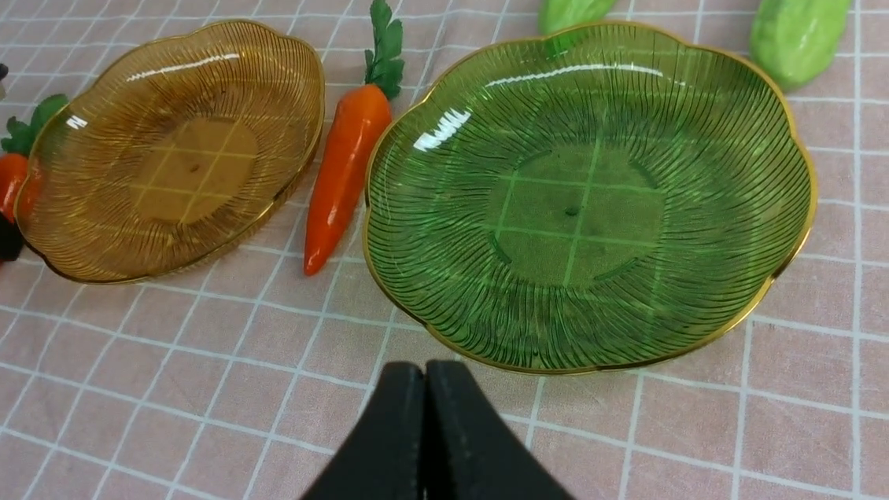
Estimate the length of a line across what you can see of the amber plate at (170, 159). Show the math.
True span ≈ 24.9 cm
Opposite edges: (50, 266), (302, 40)
Apparent span = √((302 - 50)² + (266 - 40)²) = 338 px
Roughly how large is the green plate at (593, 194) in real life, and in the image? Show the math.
True span ≈ 24.5 cm
Opposite edges: (365, 238), (810, 161)
Apparent span = √((810 - 365)² + (238 - 161)²) = 452 px
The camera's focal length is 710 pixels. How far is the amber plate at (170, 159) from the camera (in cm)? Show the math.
Distance = focal length · true span / apparent span = 710 · 24.9 / 338 = 52.3 cm
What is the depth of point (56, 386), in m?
0.480
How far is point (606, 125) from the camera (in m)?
0.468
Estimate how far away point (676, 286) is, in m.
0.394
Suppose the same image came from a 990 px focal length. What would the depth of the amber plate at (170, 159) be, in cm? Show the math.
Distance = focal length · true span / apparent span = 990 · 24.9 / 338 = 72.9 cm
